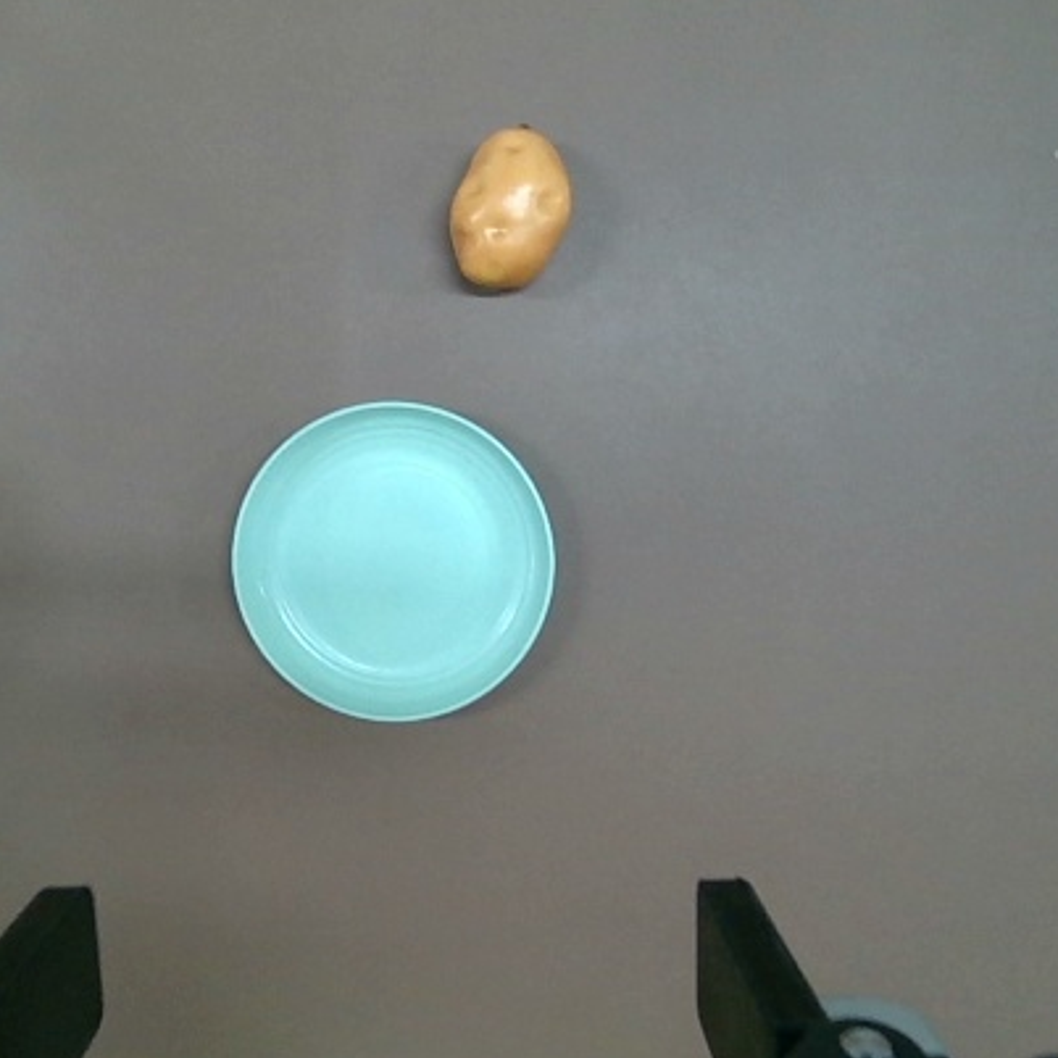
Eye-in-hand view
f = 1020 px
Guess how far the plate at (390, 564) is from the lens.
25.1 inches
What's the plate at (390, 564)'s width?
7.9 inches
